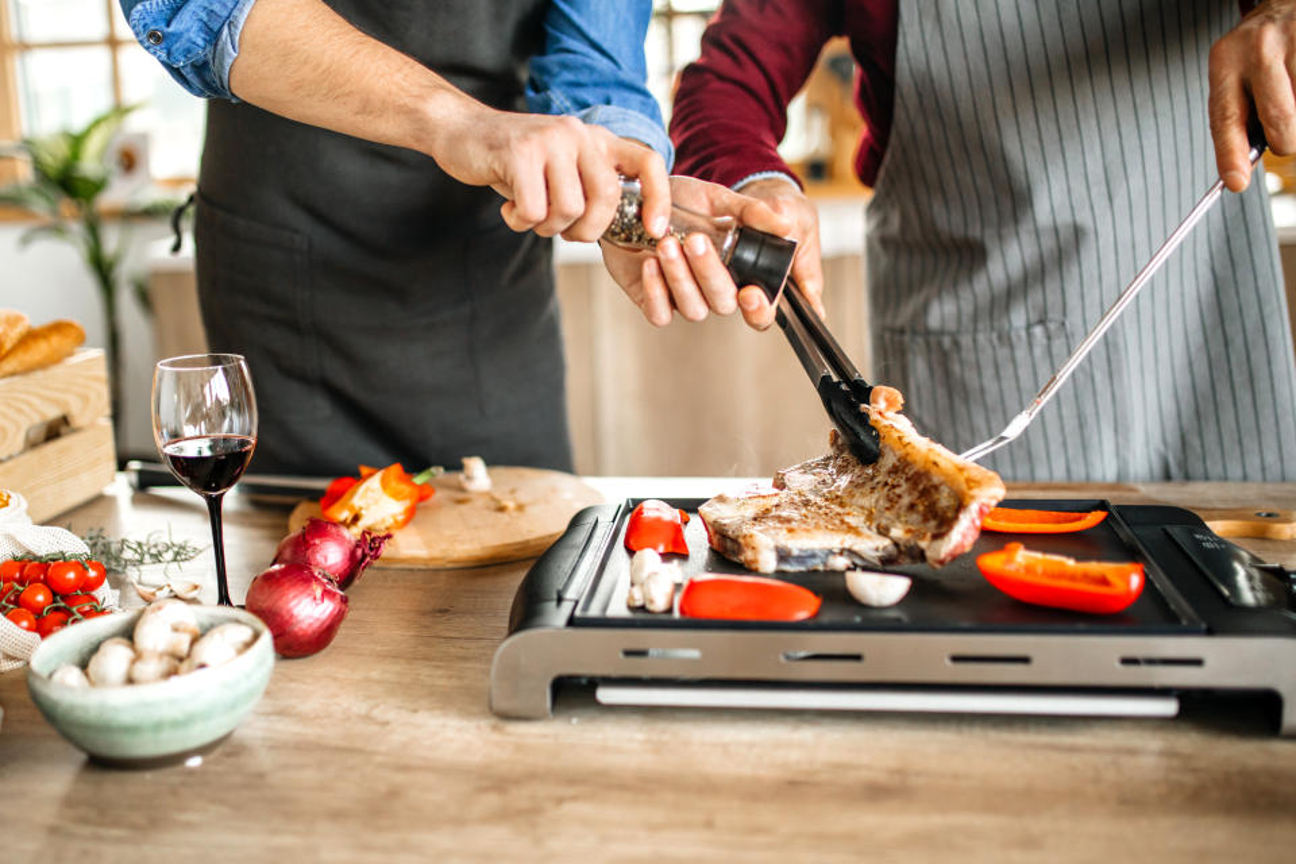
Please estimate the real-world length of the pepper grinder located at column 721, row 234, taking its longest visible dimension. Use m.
Probably 0.15 metres.

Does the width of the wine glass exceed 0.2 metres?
no

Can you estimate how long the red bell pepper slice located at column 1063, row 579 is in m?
Estimated 0.11 metres.

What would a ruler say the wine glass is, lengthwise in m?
Probably 0.18 metres.

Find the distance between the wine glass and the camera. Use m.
Looks like 1.24 metres.

